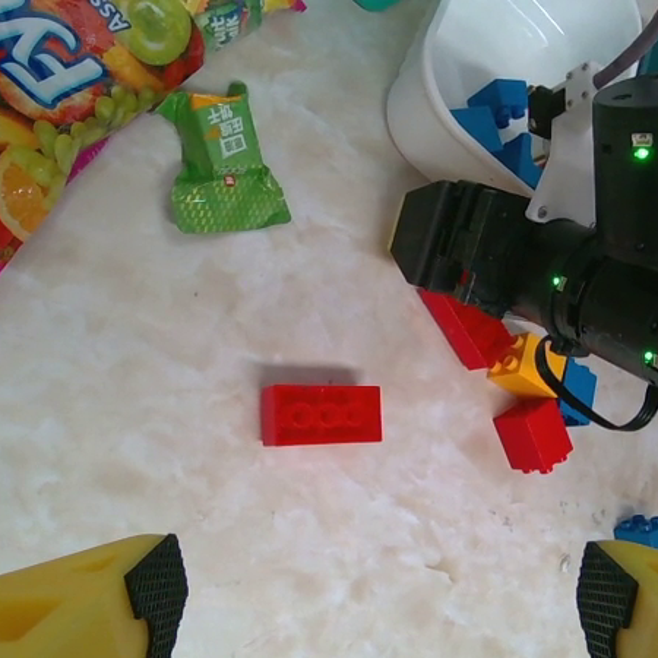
Given the gripper's current pointing direction, how far ahead of the fingertips is the blue lego located at (652, 532)?
[A] 0.42 m
[B] 0.25 m
[C] 0.68 m
[D] 1.11 m
B

Estimate how much forward motion is left before the fingertips draw level with the red lego located at (301, 416).
[A] 0.02 m
[B] 0.09 m
[C] 0.05 m
[D] 0.19 m
D

You're looking through the wrist camera. How would you move to aim straight at the green packet located at (227, 190)?
[A] 0.08 m to the left, then 0.02 m up
[B] 0.08 m to the right, then 0.02 m up
A

What is the distance that the fingertips are from the yellow lego located at (515, 373)?
[A] 0.30 m
[B] 0.20 m
A

